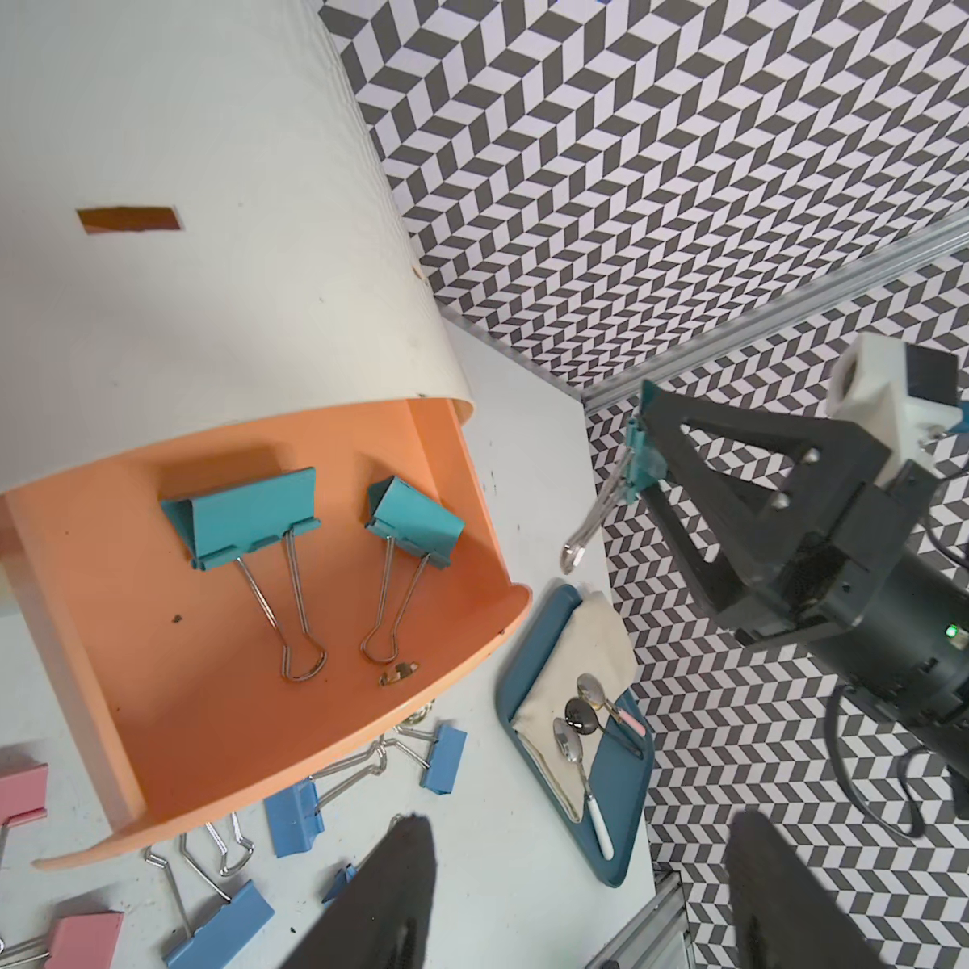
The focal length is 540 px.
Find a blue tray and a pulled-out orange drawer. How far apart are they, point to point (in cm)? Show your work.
Blue tray: at (619, 775), depth ≈ 74.1 cm
Pulled-out orange drawer: at (157, 640), depth ≈ 18.7 cm
Offset in the image plane ≈ 37.4 cm
Depth offset = 74.1 - 18.7 = 55.4 cm
Total distance = √(offset in the image plane² + depth offset²) = √(37.4² + 55.4²) = 66.8 cm
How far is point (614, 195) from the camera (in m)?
0.587
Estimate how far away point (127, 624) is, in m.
0.181
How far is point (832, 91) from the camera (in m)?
0.526
